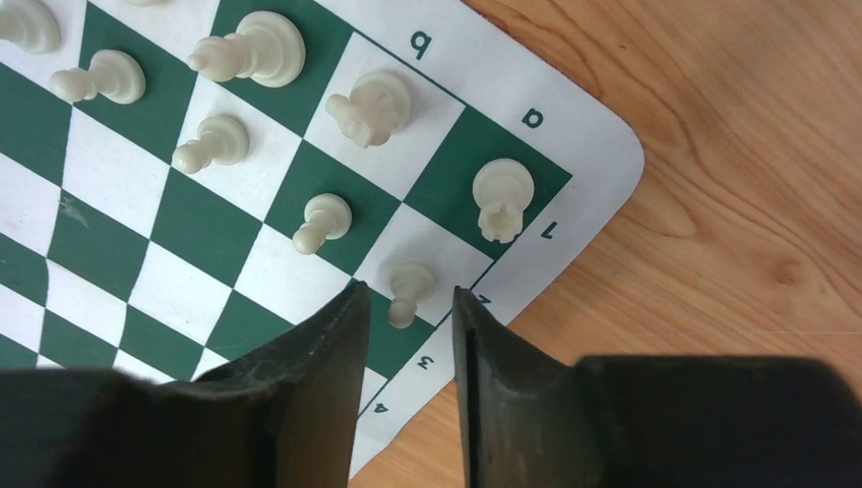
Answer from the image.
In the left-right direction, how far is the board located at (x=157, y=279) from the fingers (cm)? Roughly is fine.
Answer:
Left by 11 cm.
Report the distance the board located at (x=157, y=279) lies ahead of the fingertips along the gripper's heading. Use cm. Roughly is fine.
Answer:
2 cm.
